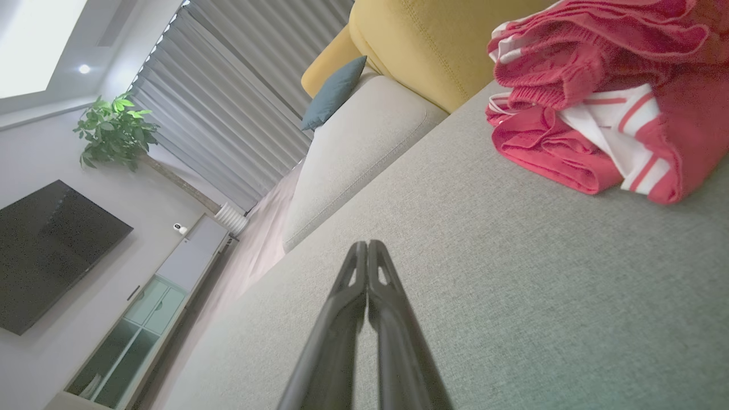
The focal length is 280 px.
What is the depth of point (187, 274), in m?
2.524
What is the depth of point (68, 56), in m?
2.605
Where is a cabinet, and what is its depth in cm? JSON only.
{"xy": [148, 308], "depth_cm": 210.9}
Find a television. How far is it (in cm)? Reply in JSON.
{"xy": [52, 251], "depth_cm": 199.0}
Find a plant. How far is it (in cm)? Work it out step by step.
Position in the image: (114, 131)
Edges: (110, 100), (124, 166)
Apparent size = √((124 - 110)² + (166 - 100)²) = 67 px
Actual size ≈ 67.8 cm
Distance from the camera = focal length · actual size / apparent size = 280 · 67.8 / 67 = 283.3 cm
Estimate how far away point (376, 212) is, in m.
0.370
